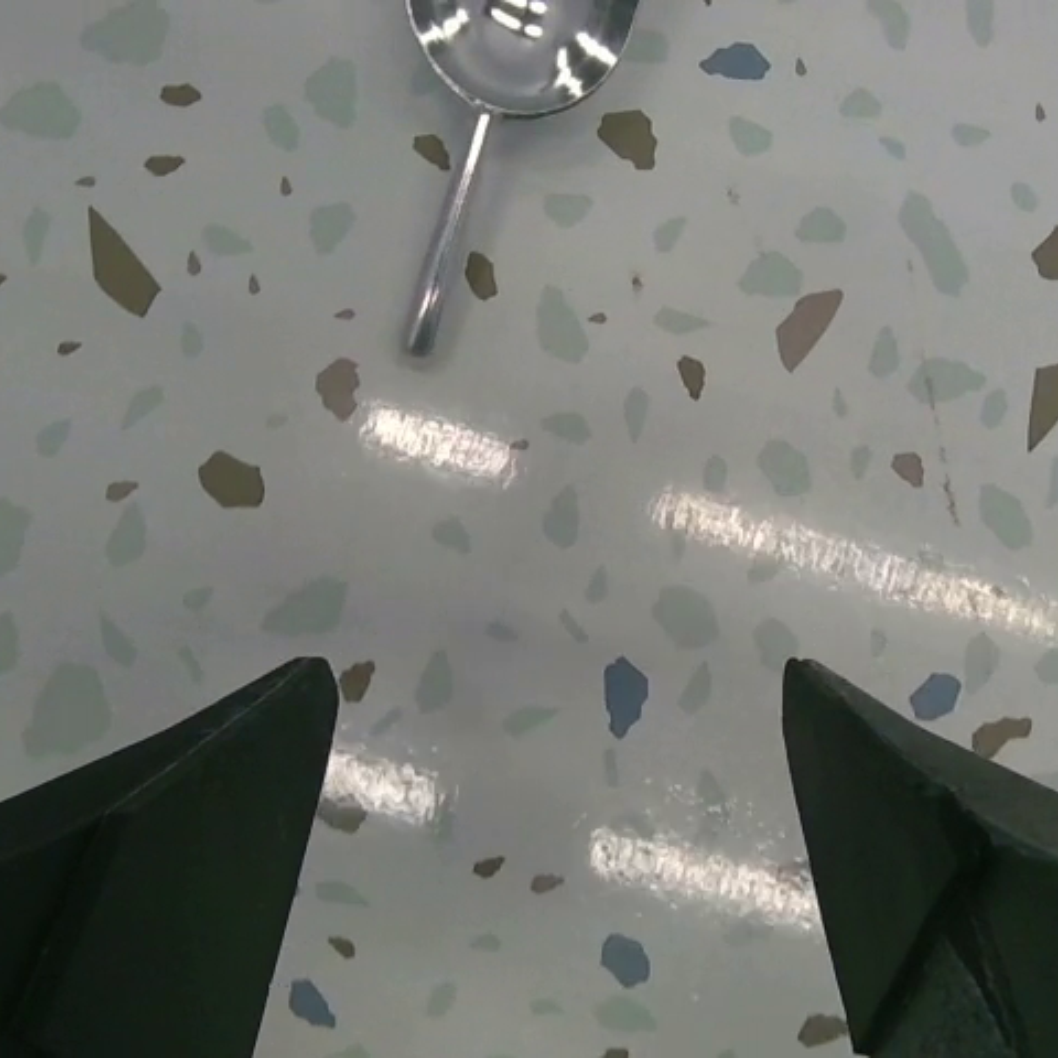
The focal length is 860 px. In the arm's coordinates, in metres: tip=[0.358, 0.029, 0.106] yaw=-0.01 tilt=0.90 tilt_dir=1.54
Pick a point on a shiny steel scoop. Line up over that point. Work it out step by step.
Shiny steel scoop: pixel (516, 56)
Where the gripper would land: (557, 644)
Offset right in the picture ≈ -0.013 m
Offset up in the picture ≈ 0.156 m
Picture right, in the arm's axes = (cos(yaw), sin(yaw)) = (cos(-0.01), sin(-0.01)) = (1.000, -0.010)
Picture up, in the arm's axes = (-sin(yaw), cos(yaw)) = (0.010, 1.000)
Move = offset right × picture right + offset up × picture up = -0.013 × (1.000, -0.010) + 0.156 × (0.010, 1.000) = (-0.011, 0.156) m
Target = tip + move = (0.358, 0.029) + (-0.011, 0.156) = (0.347, 0.185) m
Length of the move = √((-0.011)² + 0.156²) = 0.156 m
Already lined up (within 0.02 m)? 0.156 ≥ 0.02, so no
